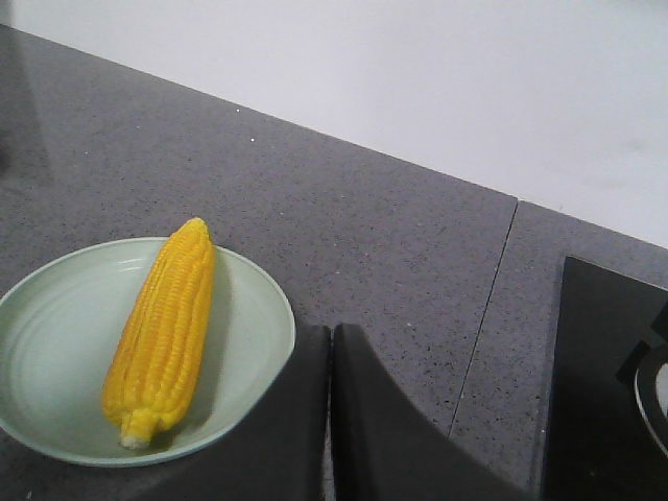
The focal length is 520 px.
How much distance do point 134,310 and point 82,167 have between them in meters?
0.253

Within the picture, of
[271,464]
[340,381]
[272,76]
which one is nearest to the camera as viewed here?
[271,464]

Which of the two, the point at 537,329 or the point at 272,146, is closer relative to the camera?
the point at 537,329

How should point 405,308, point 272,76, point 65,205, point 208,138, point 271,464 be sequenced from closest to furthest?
point 271,464, point 405,308, point 65,205, point 208,138, point 272,76

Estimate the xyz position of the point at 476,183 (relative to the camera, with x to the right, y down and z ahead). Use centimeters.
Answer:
(17.2, -6.7, 64.1)

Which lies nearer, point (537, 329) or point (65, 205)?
point (537, 329)

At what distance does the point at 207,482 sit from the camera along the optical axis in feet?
0.201

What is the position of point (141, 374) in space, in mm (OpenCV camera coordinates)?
(-110, 77, 294)

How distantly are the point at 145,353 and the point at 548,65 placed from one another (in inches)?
18.90

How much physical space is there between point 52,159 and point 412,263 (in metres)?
0.374

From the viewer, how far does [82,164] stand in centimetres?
52.9

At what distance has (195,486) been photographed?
2.37 inches

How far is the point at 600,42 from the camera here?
0.519 meters

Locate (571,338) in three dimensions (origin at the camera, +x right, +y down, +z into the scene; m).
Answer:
(0.186, 0.080, 0.417)

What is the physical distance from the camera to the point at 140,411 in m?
0.287

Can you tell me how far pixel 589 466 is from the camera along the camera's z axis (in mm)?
321

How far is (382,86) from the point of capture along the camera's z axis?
24.94 inches

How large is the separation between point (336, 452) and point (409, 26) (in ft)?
1.877

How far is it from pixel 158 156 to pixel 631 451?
1.633 feet

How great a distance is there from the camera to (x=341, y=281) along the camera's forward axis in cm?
43.5

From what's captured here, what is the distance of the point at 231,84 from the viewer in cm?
72.4

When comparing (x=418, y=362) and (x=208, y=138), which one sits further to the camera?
(x=208, y=138)

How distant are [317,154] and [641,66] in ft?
1.127
